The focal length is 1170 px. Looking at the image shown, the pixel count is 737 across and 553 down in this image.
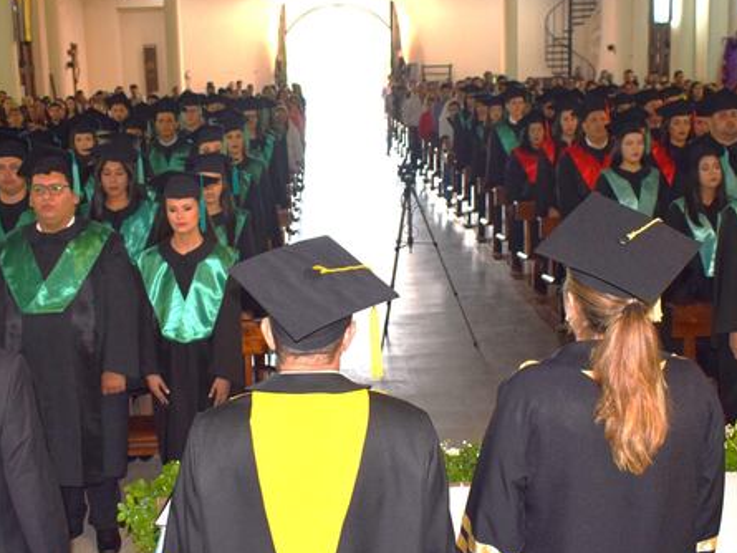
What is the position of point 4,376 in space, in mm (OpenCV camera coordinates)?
(-923, 254, 2937)

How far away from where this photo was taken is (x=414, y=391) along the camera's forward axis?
26.0 ft

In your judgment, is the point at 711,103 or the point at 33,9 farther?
the point at 33,9

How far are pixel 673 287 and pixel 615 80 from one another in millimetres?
20248

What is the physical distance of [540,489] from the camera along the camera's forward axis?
108 inches

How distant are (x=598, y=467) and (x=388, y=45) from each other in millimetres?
36038

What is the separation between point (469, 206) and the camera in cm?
1545

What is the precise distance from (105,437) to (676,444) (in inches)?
129

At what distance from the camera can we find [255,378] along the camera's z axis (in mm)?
7322

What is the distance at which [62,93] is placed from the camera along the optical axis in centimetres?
2629

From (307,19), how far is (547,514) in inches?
1413

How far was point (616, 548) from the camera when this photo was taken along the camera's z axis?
2.77 m

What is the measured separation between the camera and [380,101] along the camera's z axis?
38.4 meters

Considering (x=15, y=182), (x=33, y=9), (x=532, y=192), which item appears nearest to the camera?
(x=15, y=182)

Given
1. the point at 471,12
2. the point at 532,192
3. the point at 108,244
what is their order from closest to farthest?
the point at 108,244 < the point at 532,192 < the point at 471,12

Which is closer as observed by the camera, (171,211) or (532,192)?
(171,211)

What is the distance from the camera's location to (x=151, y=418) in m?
6.55

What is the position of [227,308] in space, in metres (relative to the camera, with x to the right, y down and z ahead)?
(-0.69, 0.16, 5.71)

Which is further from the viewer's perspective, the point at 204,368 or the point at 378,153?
the point at 378,153

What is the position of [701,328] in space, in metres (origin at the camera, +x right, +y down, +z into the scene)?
(1.98, 0.31, 7.00)

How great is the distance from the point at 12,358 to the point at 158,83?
29833 millimetres

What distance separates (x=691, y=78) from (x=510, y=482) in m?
19.6

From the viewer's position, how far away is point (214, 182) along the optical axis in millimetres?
7038
